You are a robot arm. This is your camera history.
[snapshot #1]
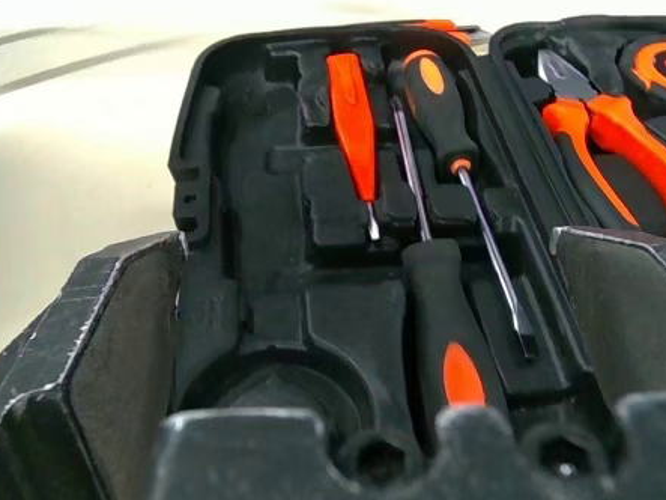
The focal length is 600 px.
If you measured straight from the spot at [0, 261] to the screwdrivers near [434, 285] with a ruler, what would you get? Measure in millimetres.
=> 170
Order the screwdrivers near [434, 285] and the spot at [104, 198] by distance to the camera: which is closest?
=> screwdrivers near [434, 285]
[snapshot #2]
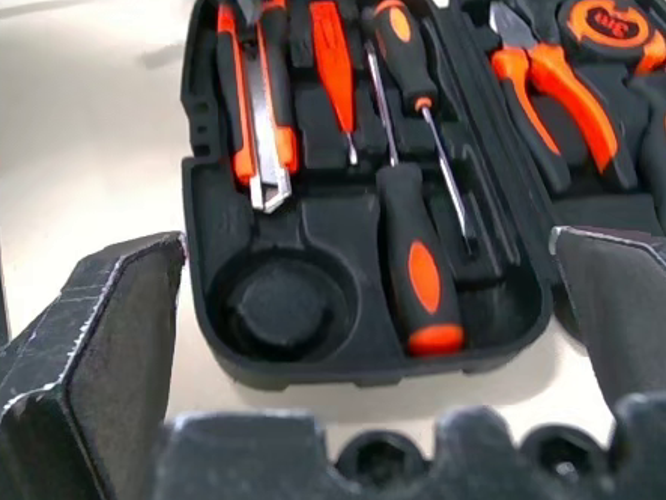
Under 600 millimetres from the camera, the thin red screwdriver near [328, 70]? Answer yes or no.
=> Yes.
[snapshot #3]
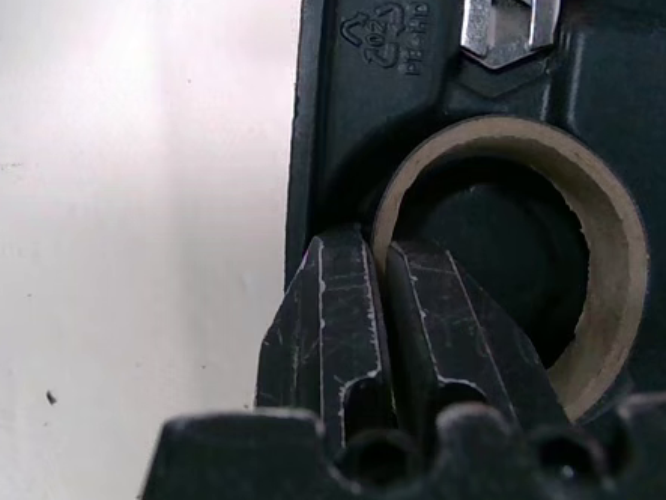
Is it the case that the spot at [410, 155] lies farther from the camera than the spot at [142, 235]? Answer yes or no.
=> No.
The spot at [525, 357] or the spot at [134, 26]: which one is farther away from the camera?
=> spot at [134, 26]
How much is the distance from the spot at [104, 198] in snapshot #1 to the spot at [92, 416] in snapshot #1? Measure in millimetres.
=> 213
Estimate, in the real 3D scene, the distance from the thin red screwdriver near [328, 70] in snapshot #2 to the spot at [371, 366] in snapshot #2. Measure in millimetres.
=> 163
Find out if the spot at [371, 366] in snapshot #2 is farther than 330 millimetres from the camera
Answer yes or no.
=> No.
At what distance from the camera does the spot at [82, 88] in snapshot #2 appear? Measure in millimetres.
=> 316
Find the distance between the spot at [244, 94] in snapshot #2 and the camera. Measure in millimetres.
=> 283
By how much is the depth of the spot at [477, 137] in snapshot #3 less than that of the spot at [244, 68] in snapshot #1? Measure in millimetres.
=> 197
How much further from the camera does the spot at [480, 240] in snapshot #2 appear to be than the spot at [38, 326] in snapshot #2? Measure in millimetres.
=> 197
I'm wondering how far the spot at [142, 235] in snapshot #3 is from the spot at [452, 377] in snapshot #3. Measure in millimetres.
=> 80
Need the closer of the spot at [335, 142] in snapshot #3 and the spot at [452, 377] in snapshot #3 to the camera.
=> spot at [452, 377] in snapshot #3
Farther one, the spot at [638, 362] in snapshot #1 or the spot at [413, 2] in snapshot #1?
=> spot at [413, 2] in snapshot #1
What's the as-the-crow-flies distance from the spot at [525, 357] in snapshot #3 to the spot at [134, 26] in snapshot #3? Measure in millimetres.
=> 101
